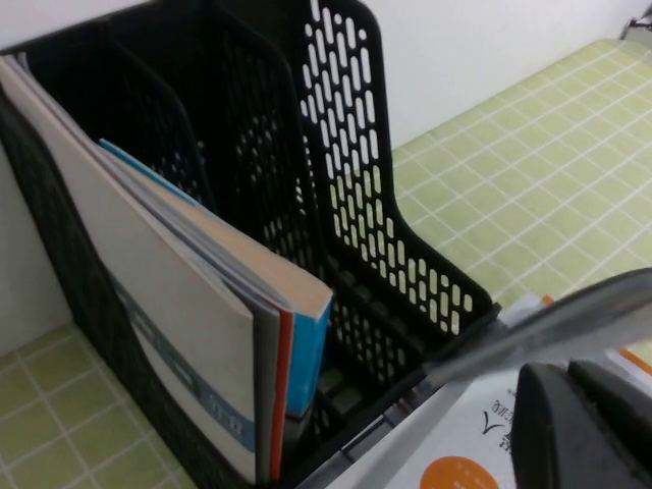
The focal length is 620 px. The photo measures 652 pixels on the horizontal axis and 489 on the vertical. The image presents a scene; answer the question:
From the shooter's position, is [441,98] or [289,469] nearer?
[289,469]

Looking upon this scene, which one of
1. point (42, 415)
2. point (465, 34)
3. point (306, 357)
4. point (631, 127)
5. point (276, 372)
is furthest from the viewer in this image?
point (631, 127)

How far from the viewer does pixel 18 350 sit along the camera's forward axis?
0.561 metres

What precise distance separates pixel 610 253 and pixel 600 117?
0.269 metres

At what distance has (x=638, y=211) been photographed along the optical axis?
74.0cm

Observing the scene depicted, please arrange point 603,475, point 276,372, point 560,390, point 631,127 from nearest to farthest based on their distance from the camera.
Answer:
point 603,475
point 560,390
point 276,372
point 631,127

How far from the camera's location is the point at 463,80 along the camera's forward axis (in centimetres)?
76.2

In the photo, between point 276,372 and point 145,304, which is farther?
point 145,304

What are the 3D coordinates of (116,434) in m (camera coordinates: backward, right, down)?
(-0.517, -0.175, 0.152)

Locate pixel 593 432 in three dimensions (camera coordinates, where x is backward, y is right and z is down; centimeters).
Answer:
(-8.7, 3.7, 2.5)

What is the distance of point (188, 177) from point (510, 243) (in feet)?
1.323

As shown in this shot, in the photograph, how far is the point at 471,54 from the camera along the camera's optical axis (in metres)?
0.733

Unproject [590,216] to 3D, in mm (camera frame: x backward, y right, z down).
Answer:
(-723, 304, -40)

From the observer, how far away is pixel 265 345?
0.249 metres

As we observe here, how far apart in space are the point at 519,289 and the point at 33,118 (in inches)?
18.74

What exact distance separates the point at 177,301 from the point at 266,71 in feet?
0.620

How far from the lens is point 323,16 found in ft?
1.493

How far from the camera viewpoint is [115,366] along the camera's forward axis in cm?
52.6

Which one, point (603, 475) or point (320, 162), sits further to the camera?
point (320, 162)

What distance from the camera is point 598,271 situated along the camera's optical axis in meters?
0.663

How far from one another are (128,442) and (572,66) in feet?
2.660

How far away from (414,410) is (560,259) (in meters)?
0.325

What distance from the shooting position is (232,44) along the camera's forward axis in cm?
42.2
